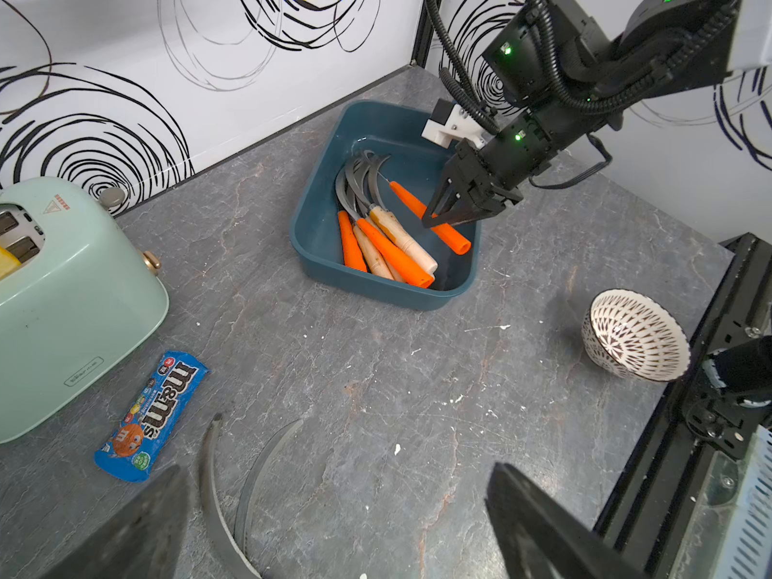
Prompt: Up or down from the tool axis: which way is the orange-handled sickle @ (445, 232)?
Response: down

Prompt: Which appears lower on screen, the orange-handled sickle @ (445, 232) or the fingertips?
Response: the fingertips

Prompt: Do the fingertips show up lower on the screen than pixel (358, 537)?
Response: no

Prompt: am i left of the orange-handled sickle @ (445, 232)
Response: yes

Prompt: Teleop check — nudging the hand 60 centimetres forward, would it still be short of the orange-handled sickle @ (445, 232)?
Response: no

